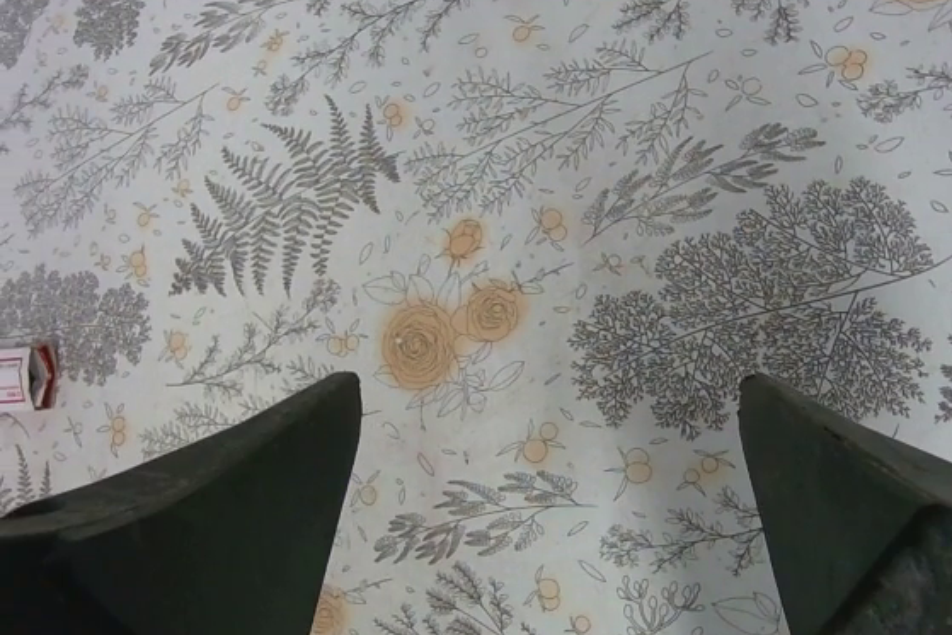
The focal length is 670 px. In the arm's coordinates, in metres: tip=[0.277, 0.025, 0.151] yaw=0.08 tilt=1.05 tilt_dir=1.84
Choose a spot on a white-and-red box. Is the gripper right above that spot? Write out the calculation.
White-and-red box: pixel (28, 368)
Where the gripper would land: (658, 399)
Error right in the picture ≈ -0.361 m
Error up in the picture ≈ 0.018 m
Picture right, in the arm's axes = (cos(yaw), sin(yaw)) = (cos(0.08), sin(0.08)) = (0.997, 0.080)
Picture up, in the arm's axes = (-sin(yaw), cos(yaw)) = (-0.080, 0.997)
Move = error right × picture right + error up × picture up = -0.361 × (0.997, 0.080) + 0.018 × (-0.080, 0.997) = (-0.361, -0.011) m
New position = tip + move = (0.277, 0.025) + (-0.361, -0.011) = (-0.084, 0.014) m
Length of the move = √((-0.361)² + (-0.011)²) = 0.361 m
Lined up (within 0.02 m)? 0.361 ≥ 0.02, so no
